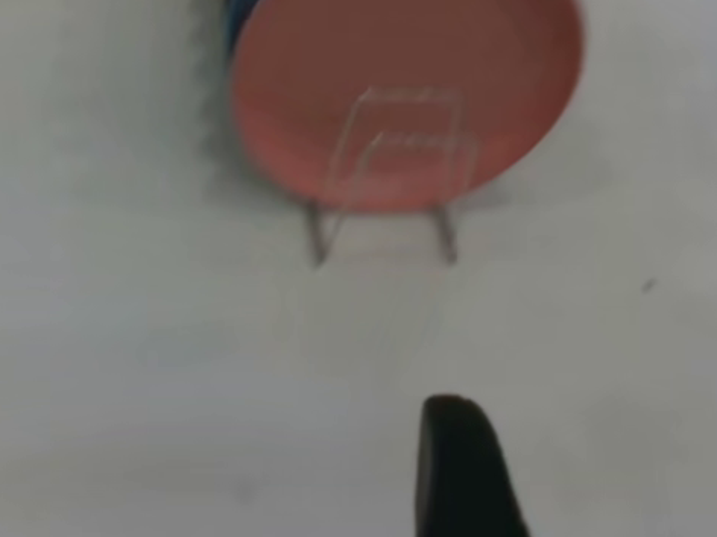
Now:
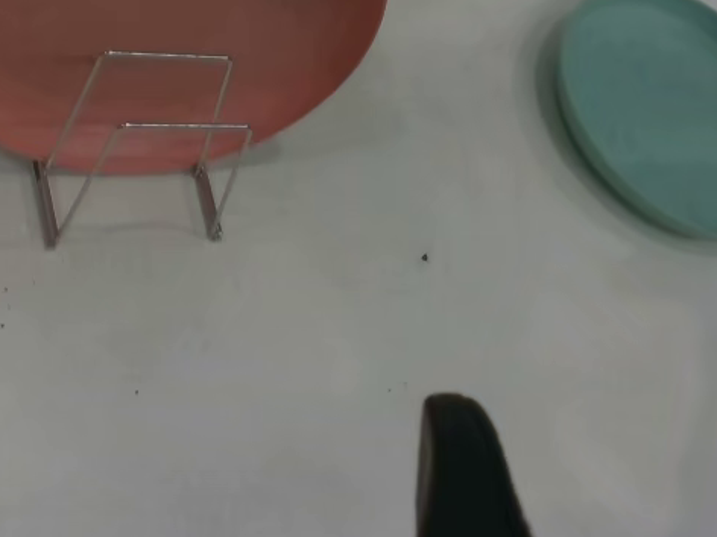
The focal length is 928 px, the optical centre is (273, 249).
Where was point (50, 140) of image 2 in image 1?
[320, 183]
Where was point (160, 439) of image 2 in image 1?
[405, 408]
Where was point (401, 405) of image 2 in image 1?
[626, 403]
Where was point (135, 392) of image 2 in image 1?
[385, 371]
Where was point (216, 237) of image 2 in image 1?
[452, 260]
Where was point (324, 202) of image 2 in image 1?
[548, 238]
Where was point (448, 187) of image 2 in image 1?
[668, 229]
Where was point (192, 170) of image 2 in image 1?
[430, 210]
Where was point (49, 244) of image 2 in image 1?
[318, 263]
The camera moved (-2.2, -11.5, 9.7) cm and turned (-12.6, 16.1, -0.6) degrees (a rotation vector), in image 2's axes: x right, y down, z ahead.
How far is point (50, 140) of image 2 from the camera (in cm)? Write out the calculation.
In image 1: (320, 183)
Lens distortion: small
Without the rotation = (320, 183) rotated by (12.6, -16.1, 0.6) degrees = (52, -36)
Parallax in y = -36 - 140 = -176 px
Pixels from centre = -36 - 249 = -285 px
Depth = (focal length × move down - pixels from centre × move ahead) / parallax = (928 × (-11.5) - (-285) × 9.7) / (-176) = (-10672 - (-2764.5)) / (-176) = -7907.5 / (-176) = 44.9 cm
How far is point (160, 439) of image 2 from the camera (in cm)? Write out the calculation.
In image 1: (405, 408)
Lens distortion: small
Without the rotation = (405, 408) rotated by (12.6, -16.1, 0.6) degrees = (141, 201)
Parallax in y = 201 - 439 = -238 px
Pixels from centre = 201 - 249 = -48 px
Depth = (focal length × move down - pixels from centre × move ahead) / parallax = (928 × (-11.5) - (-48) × 9.7) / (-238) = (-10672 - (-465.6)) / (-238) = -10206.4 / (-238) = 42.9 cm
